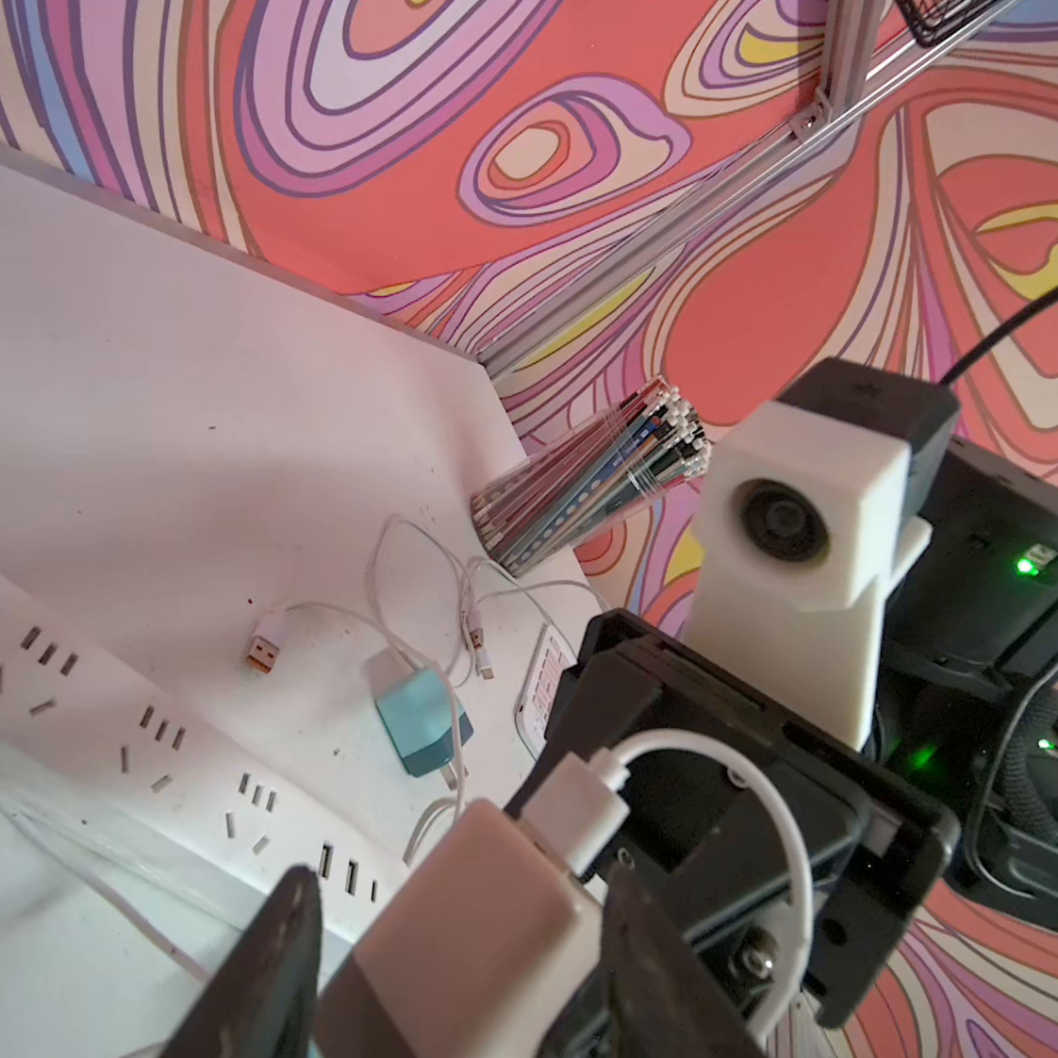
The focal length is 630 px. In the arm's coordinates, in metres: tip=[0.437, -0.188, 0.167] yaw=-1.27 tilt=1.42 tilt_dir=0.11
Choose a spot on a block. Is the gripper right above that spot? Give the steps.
Block: pixel (475, 956)
Where the gripper would land: (359, 934)
Offset right in the picture ≈ 0.012 m
Offset up in the picture ≈ -0.003 m
Picture right, in the arm's axes = (cos(yaw), sin(yaw)) = (cos(-1.27), sin(-1.27)) = (0.296, -0.955)
Picture up, in the arm's axes = (-sin(yaw), cos(yaw)) = (0.955, 0.296)
Move = offset right × picture right + offset up × picture up = 0.012 × (0.296, -0.955) + (-0.003) × (0.955, 0.296) = (0.001, -0.012) m
Goal = tip + move = (0.437, -0.188) + (0.001, -0.012) = (0.438, -0.200) m
Length of the move = √(0.001² + (-0.012)²) = 0.012 m
Lined up (within 0.02 m)? 0.012 < 0.02, so yes
